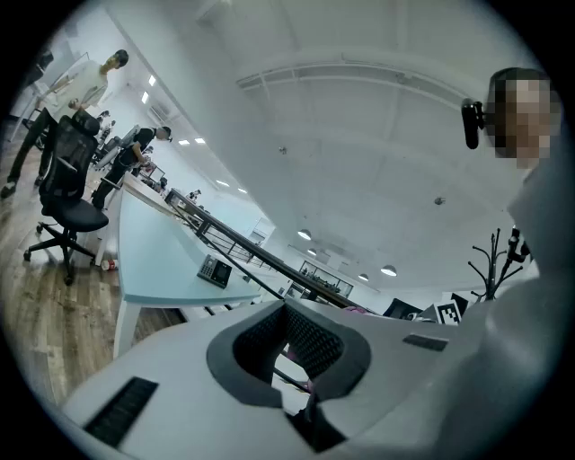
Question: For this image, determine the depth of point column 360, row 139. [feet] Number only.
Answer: 7.3

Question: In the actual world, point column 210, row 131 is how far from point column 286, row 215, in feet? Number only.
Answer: 13.5

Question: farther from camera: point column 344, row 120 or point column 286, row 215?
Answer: point column 286, row 215

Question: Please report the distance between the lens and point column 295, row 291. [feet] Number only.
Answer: 22.7

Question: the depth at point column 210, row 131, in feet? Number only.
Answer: 7.0

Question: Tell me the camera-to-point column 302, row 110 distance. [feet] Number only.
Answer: 7.3

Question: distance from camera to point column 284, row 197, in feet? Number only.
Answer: 16.1

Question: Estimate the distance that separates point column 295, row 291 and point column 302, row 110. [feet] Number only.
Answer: 24.5

